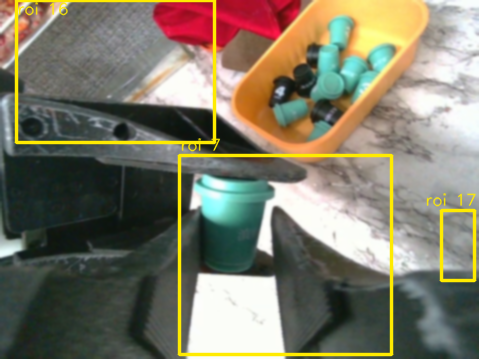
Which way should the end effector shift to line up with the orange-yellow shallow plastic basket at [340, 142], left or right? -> Going by the photo, right.
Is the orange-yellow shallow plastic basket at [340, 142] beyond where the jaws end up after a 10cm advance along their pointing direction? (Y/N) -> Y
